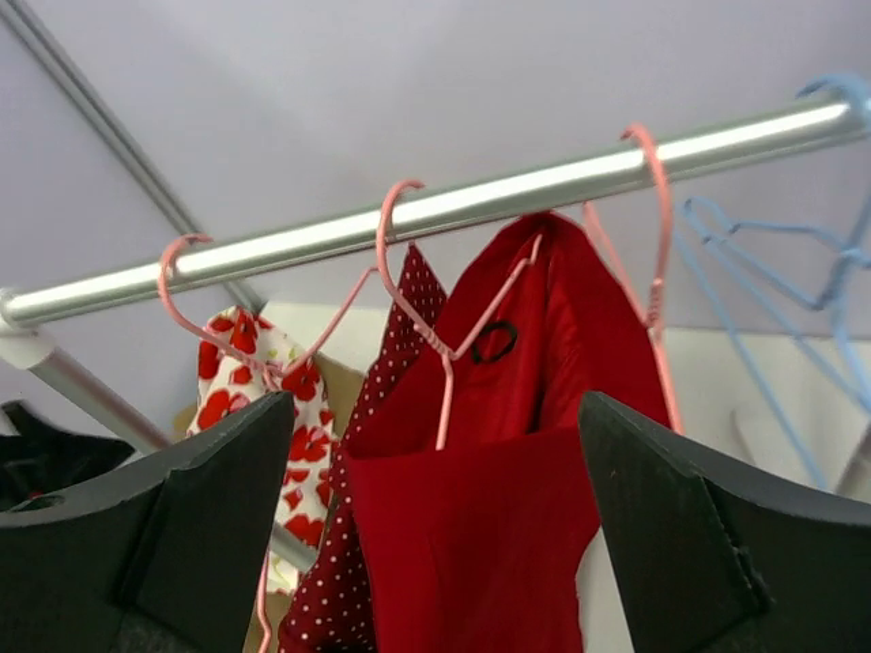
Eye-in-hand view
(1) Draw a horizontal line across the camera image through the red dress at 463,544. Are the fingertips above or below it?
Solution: above
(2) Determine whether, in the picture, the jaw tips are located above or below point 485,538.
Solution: above
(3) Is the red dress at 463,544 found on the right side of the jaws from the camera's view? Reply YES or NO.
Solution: YES
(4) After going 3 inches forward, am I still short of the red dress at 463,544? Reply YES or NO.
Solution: NO
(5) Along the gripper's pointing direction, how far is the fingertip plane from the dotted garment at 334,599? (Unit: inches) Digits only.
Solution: 0.3
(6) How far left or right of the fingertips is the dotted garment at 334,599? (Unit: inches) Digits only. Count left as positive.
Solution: 2.7
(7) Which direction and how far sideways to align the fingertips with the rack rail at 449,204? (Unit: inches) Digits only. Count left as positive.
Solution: -0.2
